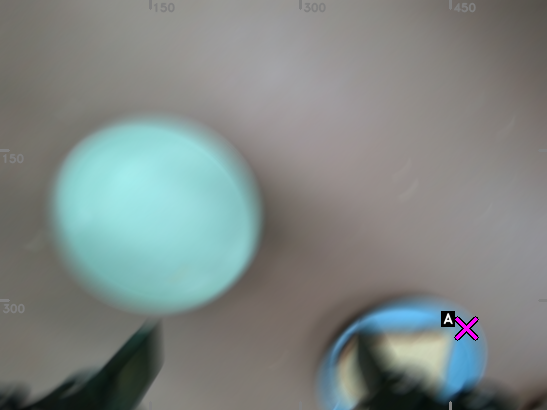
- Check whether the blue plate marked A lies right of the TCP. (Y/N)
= Y.
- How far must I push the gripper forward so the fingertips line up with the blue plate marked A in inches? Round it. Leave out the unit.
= 9
